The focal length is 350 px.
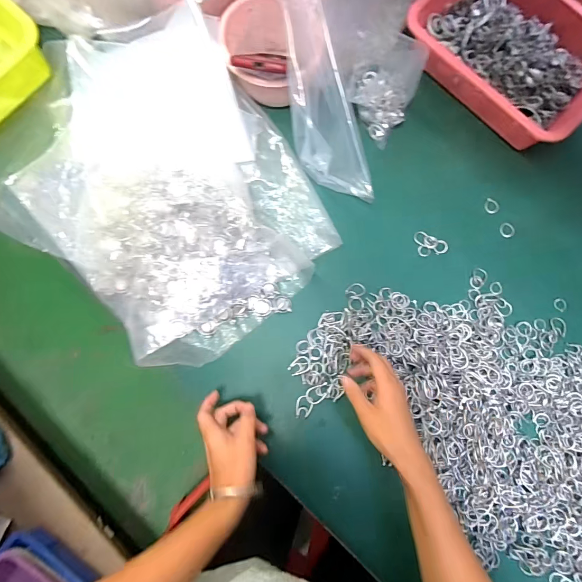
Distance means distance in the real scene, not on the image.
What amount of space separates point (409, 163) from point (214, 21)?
13.73 inches

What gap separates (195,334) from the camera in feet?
1.687

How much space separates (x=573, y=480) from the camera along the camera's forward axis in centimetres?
43.3

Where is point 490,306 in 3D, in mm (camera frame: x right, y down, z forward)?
(309, 25, 501)

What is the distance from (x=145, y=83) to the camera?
0.563 metres

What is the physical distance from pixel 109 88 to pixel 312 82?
30.7 centimetres

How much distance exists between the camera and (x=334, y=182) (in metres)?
0.538

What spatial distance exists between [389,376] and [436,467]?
7.44 inches

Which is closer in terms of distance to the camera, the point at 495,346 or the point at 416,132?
the point at 495,346

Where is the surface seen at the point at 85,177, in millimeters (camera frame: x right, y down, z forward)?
(-296, -166, 554)

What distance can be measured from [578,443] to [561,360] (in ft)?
0.387

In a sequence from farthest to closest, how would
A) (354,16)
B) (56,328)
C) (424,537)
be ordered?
1. (56,328)
2. (354,16)
3. (424,537)

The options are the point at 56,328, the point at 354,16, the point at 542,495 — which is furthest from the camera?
the point at 56,328

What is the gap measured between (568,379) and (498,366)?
0.365ft

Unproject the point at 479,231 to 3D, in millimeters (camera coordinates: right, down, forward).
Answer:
(309, -97, 537)

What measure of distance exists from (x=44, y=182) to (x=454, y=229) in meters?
0.626

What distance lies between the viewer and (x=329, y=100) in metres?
0.501

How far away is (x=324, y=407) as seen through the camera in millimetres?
483

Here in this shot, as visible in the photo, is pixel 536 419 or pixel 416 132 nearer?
pixel 536 419

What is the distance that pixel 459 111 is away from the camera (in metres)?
0.562

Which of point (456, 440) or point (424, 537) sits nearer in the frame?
point (424, 537)

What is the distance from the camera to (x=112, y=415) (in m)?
1.249

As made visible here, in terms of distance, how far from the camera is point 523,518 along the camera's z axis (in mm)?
430
